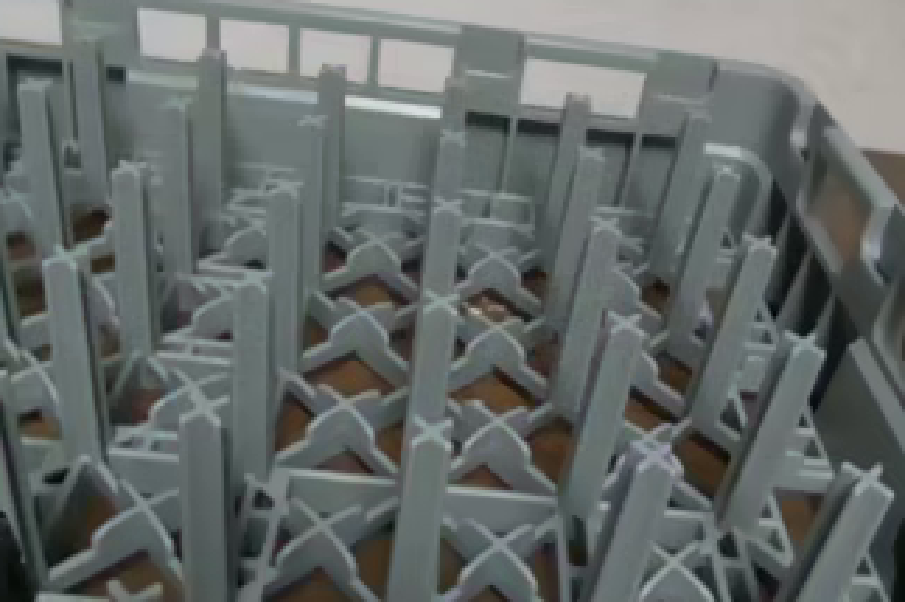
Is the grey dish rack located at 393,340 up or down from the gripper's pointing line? Down
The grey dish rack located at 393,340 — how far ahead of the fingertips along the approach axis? 0.25 m
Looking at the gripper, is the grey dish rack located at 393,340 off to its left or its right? Left
